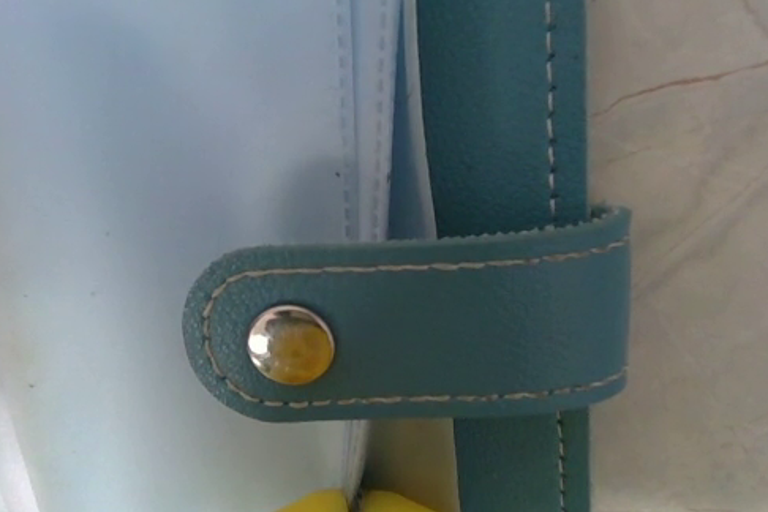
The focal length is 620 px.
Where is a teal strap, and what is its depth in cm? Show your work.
Position in the image: (490, 326)
Edges: (188, 353), (627, 305)
Apparent size = √((627 - 188)² + (353 - 305)²) = 442 px
Actual size ≈ 4.8 cm
Depth = focal length · actual size / apparent size = 620 · 4.8 / 442 = 6.7 cm
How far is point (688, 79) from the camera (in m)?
0.068
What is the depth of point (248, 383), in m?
0.067
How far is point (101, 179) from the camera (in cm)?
7.9
